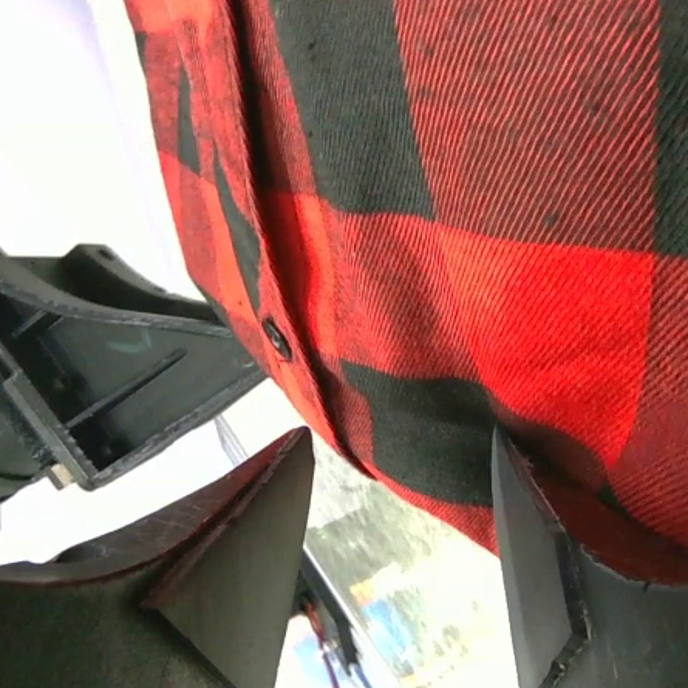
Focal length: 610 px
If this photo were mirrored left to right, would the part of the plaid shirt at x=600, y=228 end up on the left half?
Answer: Yes
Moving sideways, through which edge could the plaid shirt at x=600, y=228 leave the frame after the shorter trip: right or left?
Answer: Right
